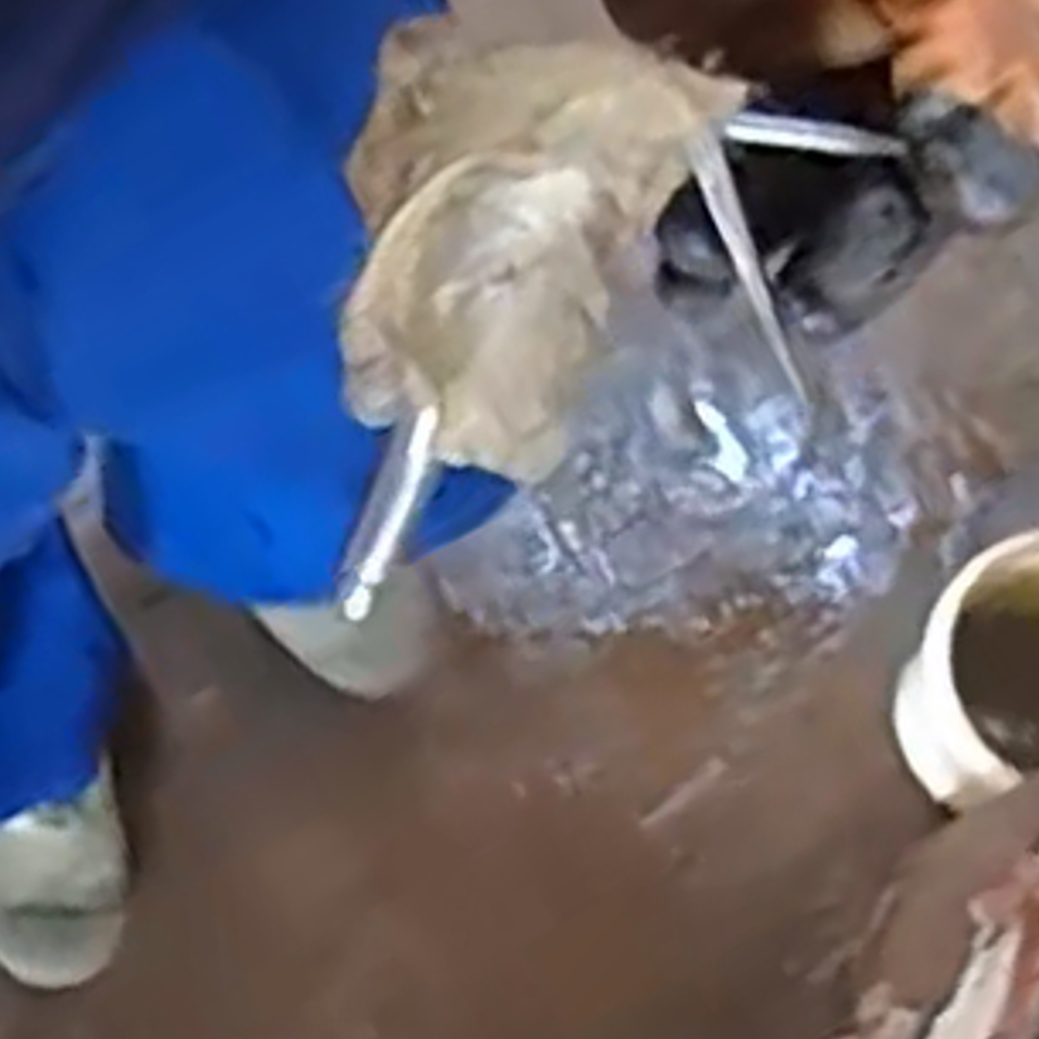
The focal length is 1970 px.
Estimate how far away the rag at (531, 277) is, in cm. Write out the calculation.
Edges: (649, 53), (442, 463)
True span ≈ 9.2 cm
Span in pixels = √((649 − 442)² + (463 − 53)²) = 459 px
Distance from the camera = focal length × true span / span in pixels = 1970 × 9.2 / 459 = 39.5 cm
